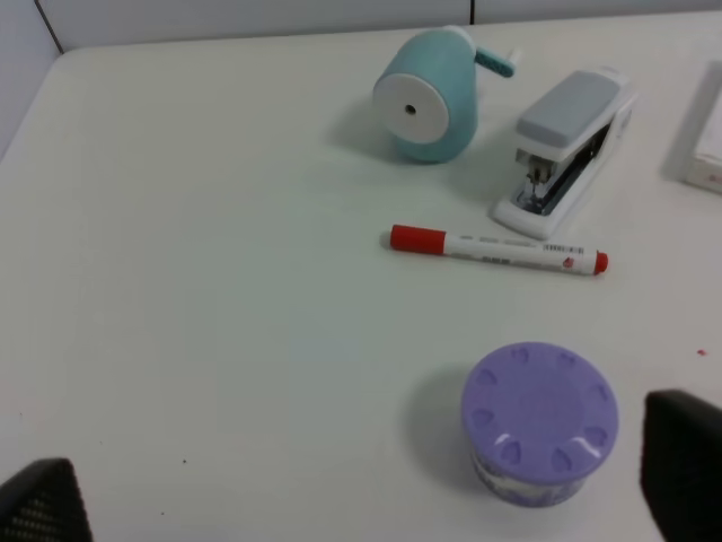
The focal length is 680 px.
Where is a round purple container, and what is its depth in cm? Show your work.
Pixel: (538, 421)
Endpoints: (539, 342), (539, 506)
Span in the image = 506 - 342 = 164 px
Real span ≈ 8.4 cm
Distance from the camera = focal length · real span / span in the image = 680 · 8.4 / 164 = 34.8 cm
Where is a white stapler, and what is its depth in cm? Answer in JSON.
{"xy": [564, 151], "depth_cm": 43.7}
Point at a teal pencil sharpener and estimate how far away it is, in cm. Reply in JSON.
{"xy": [428, 95], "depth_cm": 47.8}
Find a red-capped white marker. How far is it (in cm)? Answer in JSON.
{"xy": [498, 250], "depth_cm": 46.8}
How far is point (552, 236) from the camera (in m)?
0.487
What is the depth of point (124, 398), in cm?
42.9
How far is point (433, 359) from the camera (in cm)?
42.9
